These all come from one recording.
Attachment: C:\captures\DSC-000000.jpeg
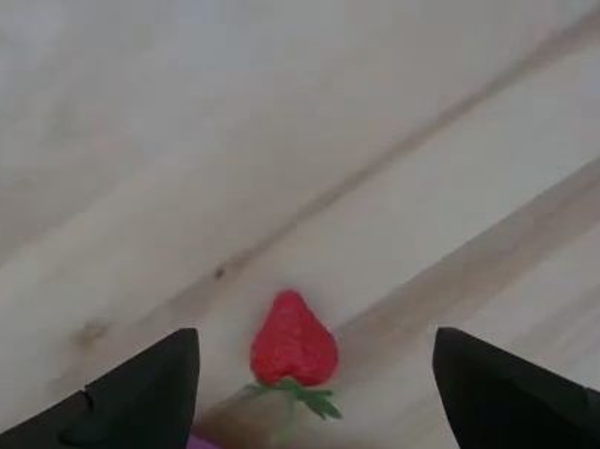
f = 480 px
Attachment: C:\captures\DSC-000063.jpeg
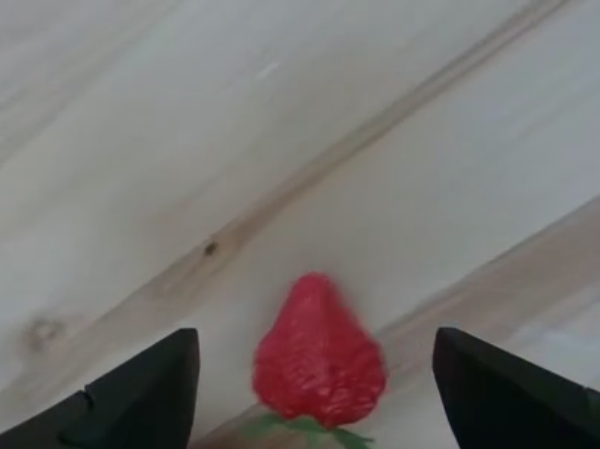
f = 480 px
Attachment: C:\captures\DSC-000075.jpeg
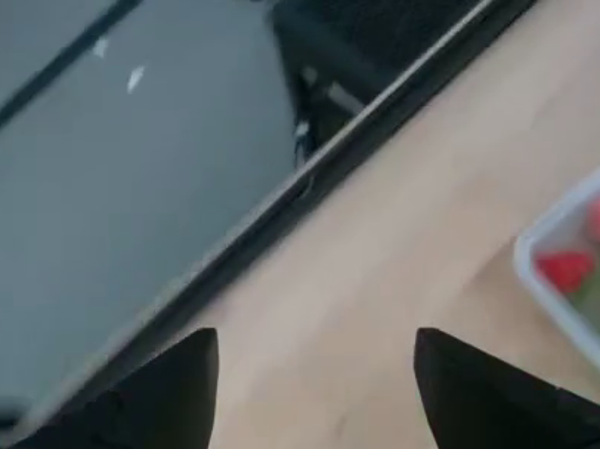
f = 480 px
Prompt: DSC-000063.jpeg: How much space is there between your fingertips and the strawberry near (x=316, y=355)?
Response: Something like 0.2in.

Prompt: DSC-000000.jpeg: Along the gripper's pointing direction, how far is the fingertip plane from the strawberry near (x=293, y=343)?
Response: The strawberry near (x=293, y=343): 1.9in.

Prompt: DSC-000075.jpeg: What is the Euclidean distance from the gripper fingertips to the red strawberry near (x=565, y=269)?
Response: Distance is 9.8in.

